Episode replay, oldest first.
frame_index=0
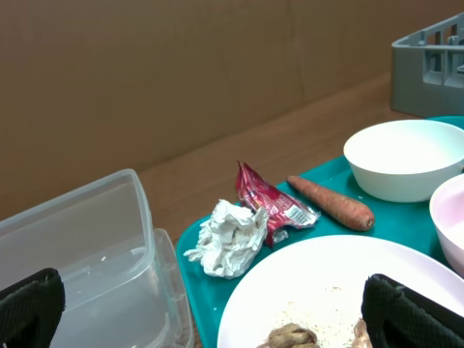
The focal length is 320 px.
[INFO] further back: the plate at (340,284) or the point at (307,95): point at (307,95)
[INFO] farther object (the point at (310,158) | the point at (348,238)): point at (310,158)
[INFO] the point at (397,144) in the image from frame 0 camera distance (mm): 390
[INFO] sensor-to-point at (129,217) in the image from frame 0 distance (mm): 377
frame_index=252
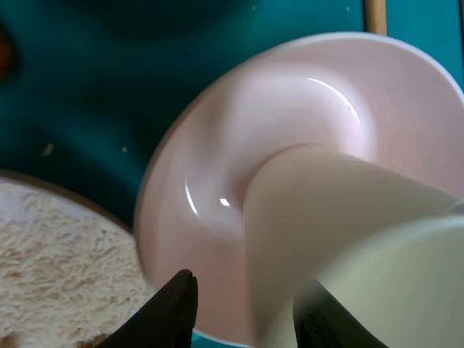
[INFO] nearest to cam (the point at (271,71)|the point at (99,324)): point at (271,71)
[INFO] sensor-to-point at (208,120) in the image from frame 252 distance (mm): 118
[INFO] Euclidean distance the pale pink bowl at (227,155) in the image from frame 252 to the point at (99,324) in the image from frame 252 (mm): 108
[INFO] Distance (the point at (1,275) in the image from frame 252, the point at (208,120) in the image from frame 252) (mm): 106
